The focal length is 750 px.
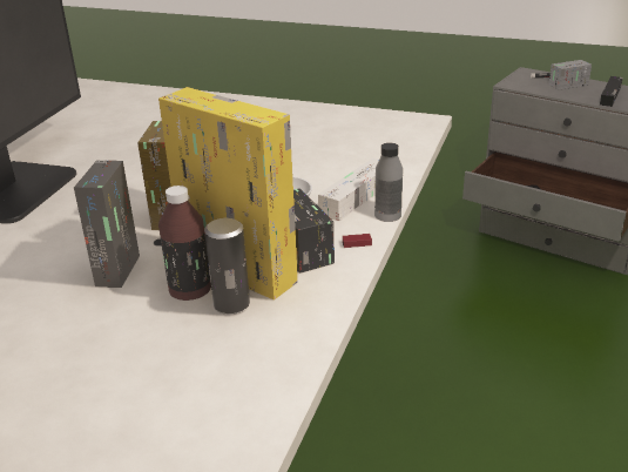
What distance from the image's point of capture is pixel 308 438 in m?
2.06

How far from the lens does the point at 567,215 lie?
8.189 feet

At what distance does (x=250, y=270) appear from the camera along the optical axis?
3.639ft

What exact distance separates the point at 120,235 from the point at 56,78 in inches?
21.69

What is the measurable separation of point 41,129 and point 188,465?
1100mm

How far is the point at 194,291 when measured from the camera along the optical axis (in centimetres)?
110.8

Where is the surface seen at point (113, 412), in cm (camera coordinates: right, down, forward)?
(-24.3, 21.5, 91.4)

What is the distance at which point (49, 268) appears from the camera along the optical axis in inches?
47.25

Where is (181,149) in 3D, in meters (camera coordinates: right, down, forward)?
(-0.191, -0.124, 1.088)

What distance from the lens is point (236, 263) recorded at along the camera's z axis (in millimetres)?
1036

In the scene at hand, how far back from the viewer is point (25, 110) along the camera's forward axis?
4.727 ft

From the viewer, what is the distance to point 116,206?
1116 millimetres

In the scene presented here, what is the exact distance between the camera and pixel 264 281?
1.10m

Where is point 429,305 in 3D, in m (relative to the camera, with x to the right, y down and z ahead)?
(0.398, 0.242, 2.574)
